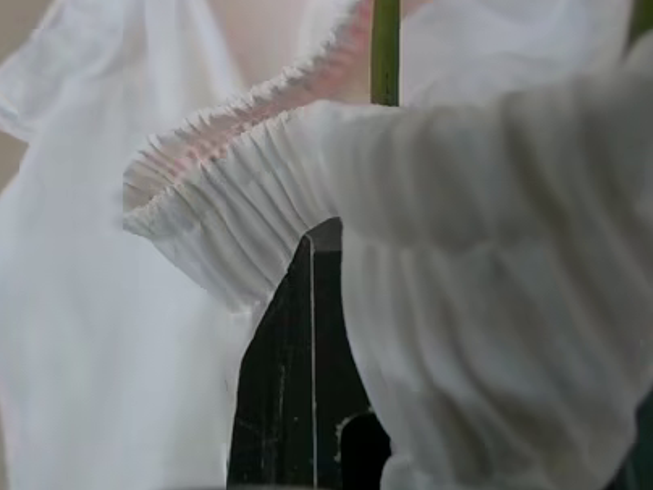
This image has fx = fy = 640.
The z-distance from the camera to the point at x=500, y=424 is 3 in.
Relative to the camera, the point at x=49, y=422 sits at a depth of 11 in.
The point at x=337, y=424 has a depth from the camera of 3 in.
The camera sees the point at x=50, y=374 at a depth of 11 in.
